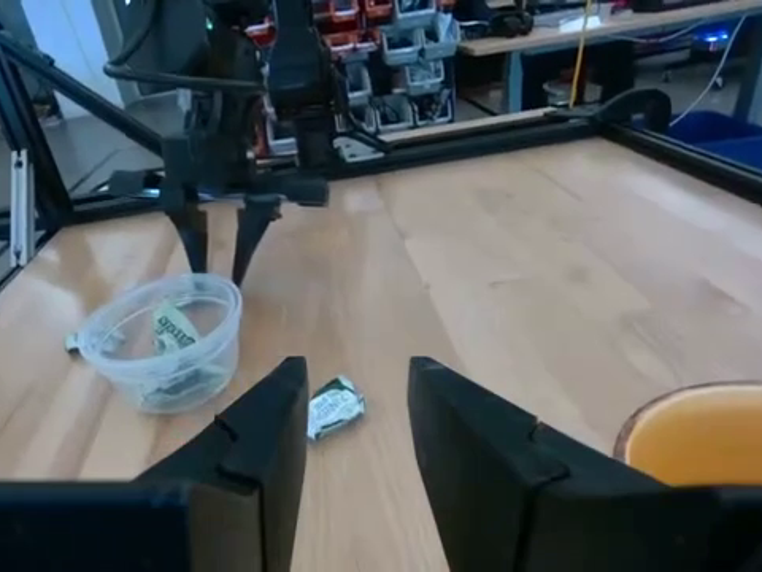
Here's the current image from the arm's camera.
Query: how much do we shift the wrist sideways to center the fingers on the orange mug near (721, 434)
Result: Right: 10.4 centimetres.
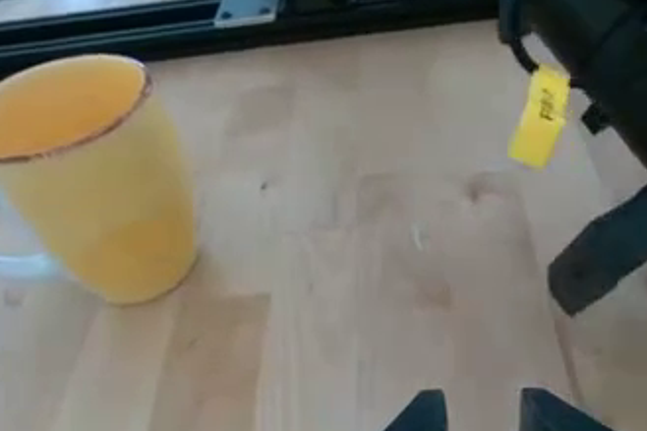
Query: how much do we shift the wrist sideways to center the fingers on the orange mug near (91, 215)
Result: Left: 15.5 centimetres.
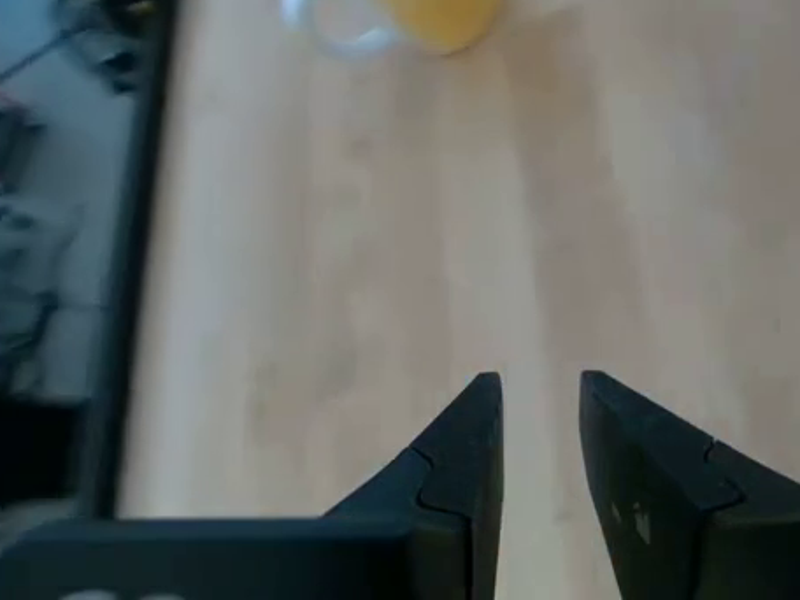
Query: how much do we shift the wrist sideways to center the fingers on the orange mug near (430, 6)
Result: Left: 3.9 centimetres.
